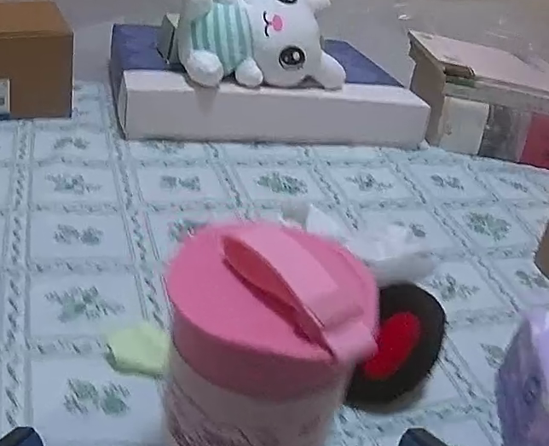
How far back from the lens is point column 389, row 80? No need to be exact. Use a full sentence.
The z-distance from the camera to point column 389, row 80 is 802 millimeters.
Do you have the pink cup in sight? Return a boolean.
True
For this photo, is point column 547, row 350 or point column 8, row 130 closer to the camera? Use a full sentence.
Between point column 547, row 350 and point column 8, row 130, the one that comes first in depth is point column 547, row 350.
